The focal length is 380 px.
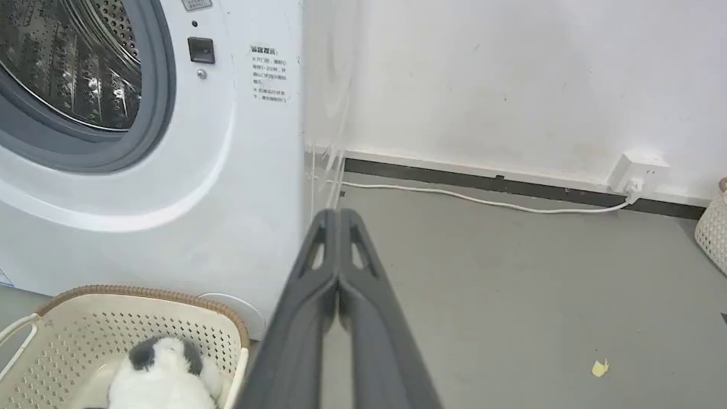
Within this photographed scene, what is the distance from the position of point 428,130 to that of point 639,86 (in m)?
0.44

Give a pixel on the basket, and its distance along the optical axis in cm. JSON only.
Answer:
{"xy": [94, 343], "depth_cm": 52.8}

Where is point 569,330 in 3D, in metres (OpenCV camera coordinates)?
(0.376, 0.231, 0.713)

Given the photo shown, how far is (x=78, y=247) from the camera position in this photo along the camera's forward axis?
0.49 m

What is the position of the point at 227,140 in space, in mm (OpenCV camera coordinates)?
(-134, -63, 353)

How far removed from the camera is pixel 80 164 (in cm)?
41.6

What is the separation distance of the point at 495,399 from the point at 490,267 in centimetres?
27.8

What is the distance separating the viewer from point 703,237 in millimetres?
912

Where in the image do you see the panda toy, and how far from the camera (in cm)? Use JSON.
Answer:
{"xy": [155, 407], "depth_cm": 41.0}

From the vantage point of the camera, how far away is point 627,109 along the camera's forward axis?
846mm

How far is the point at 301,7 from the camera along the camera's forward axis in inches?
10.74

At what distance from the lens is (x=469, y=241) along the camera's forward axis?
863 millimetres

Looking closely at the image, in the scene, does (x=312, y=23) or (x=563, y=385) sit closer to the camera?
(x=312, y=23)

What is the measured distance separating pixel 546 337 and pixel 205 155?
25.79 inches

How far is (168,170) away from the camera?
0.41 metres

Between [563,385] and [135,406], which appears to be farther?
[563,385]

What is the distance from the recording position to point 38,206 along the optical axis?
1.512 feet

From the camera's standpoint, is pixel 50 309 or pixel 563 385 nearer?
pixel 50 309

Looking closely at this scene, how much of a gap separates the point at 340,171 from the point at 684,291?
77.1cm
